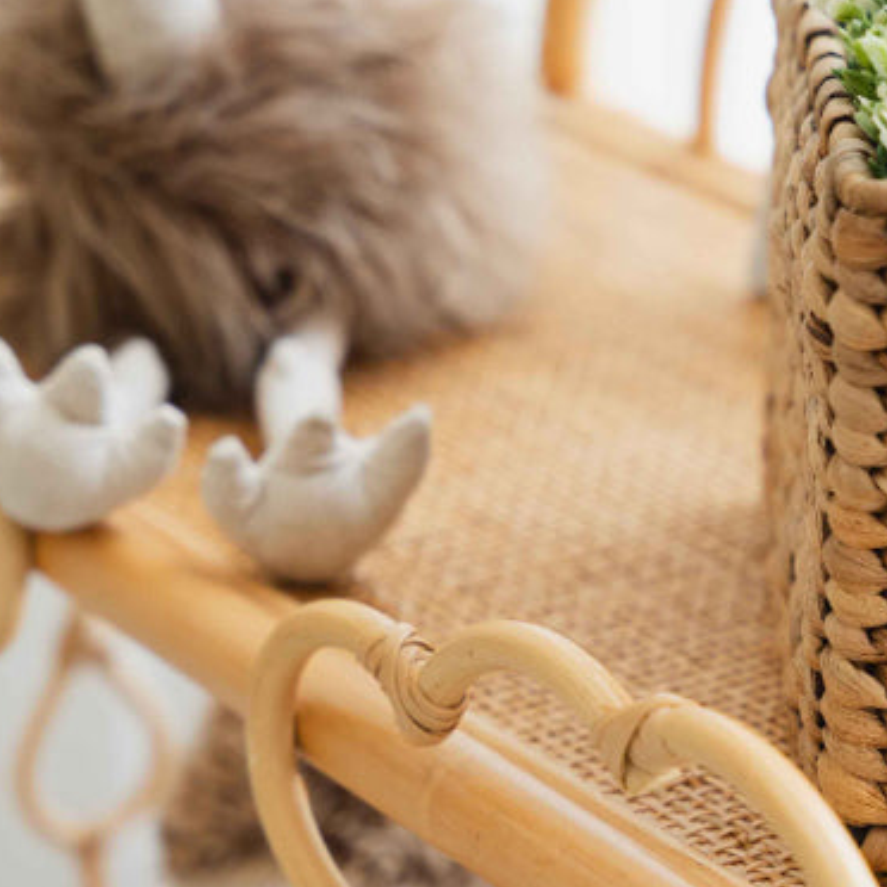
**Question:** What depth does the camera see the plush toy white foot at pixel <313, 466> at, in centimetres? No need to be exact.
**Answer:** Estimated at 96 centimetres.

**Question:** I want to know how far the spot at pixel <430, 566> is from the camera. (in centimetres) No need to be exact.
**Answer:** 102 centimetres.

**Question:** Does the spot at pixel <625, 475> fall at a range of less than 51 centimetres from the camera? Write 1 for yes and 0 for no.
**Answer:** 0

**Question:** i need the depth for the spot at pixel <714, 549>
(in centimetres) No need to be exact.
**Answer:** Around 102 centimetres.

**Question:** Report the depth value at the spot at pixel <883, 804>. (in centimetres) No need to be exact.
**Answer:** 85 centimetres, roughly.

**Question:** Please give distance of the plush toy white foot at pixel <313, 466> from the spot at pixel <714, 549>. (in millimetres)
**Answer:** They're about 116 millimetres apart.

